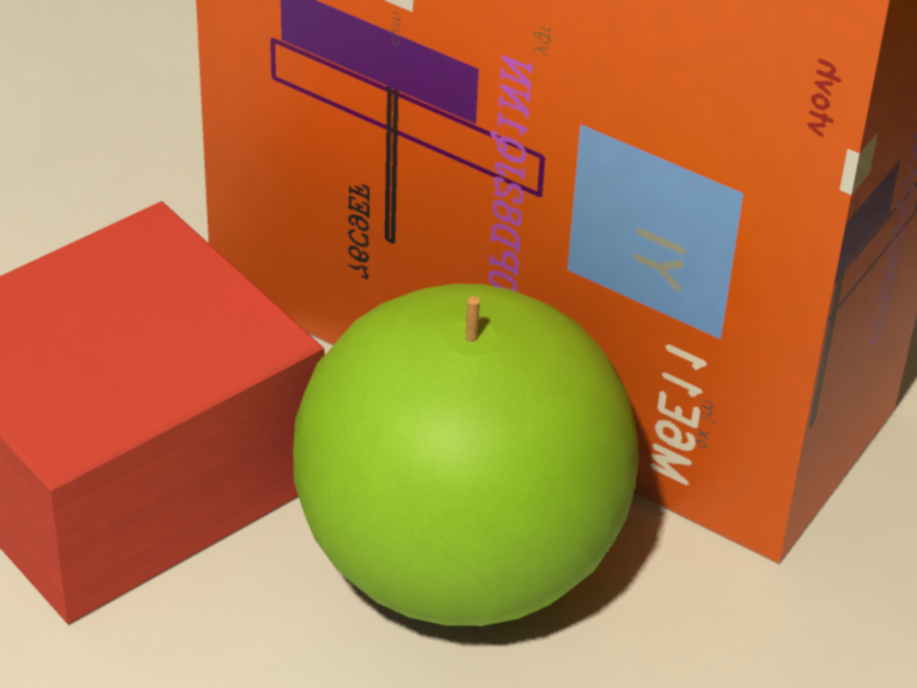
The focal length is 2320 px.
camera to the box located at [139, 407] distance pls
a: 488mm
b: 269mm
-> a
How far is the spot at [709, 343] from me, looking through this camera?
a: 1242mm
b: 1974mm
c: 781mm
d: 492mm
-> d
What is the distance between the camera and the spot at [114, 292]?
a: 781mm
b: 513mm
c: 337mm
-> b
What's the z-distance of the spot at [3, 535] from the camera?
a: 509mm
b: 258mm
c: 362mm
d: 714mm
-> a
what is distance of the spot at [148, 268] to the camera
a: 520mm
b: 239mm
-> a
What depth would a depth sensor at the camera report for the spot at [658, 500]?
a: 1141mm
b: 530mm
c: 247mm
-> b
